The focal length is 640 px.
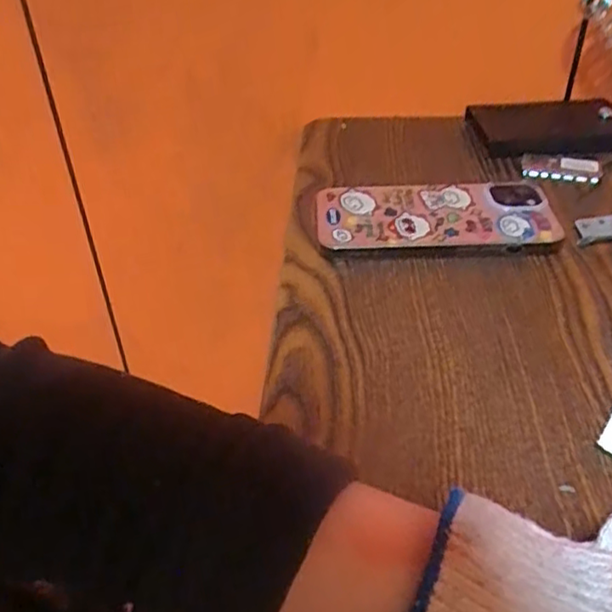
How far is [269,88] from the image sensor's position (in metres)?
0.464

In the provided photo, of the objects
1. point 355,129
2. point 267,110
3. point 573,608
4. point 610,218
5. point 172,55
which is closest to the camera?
point 573,608

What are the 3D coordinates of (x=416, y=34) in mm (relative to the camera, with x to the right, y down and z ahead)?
(96, -236, 551)

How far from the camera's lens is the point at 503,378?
285mm

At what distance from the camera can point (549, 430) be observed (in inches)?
10.36

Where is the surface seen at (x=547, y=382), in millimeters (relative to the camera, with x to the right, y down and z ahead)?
(108, 34, 282)

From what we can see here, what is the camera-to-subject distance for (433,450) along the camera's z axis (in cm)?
25.8

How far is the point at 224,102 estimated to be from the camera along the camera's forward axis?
0.432m

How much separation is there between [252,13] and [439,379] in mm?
222

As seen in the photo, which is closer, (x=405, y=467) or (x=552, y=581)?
(x=552, y=581)

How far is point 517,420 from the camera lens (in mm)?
267

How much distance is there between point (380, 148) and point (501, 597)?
324 millimetres

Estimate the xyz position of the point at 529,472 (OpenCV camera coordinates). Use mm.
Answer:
(88, 65, 249)

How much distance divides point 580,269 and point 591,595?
0.207 meters

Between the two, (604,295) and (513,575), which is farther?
(604,295)

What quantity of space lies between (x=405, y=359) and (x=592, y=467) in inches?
3.51

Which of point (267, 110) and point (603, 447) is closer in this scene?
point (603, 447)

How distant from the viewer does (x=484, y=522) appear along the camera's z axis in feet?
0.602

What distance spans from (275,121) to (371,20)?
10.7 centimetres

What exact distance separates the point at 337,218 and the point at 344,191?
27mm

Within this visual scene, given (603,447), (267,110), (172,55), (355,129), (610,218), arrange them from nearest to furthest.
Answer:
(603,447), (172,55), (610,218), (355,129), (267,110)

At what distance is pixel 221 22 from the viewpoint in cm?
31.7

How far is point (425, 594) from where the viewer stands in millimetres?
168
